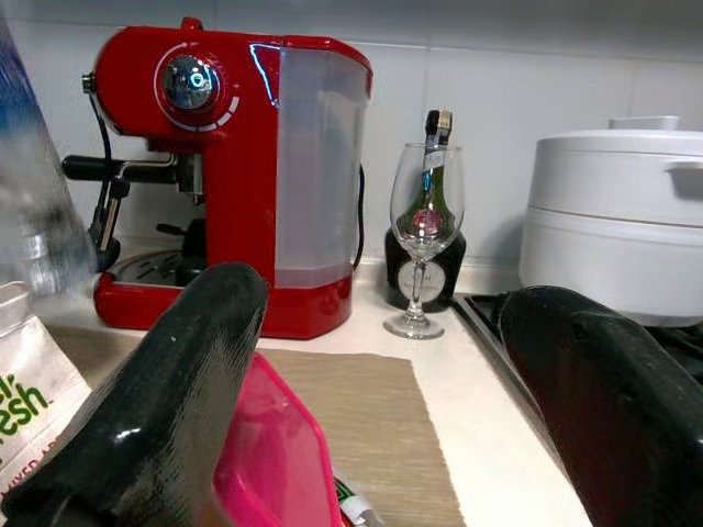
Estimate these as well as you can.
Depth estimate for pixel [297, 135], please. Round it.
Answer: Approx. 40 cm.
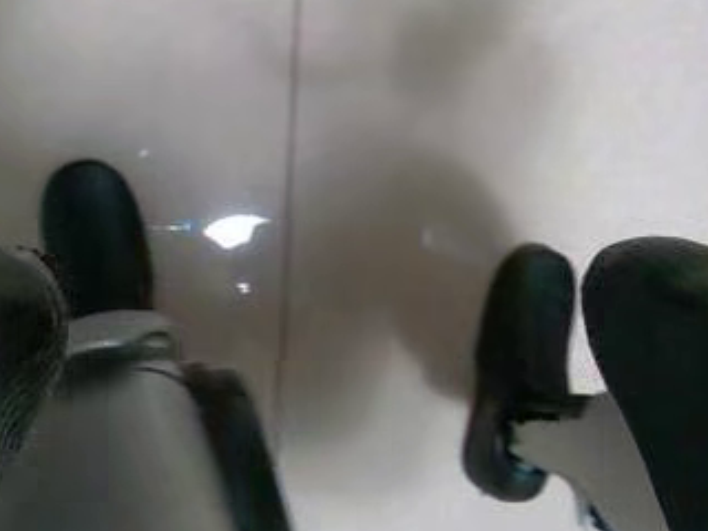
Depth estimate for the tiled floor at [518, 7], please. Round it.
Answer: Approx. 68 cm.
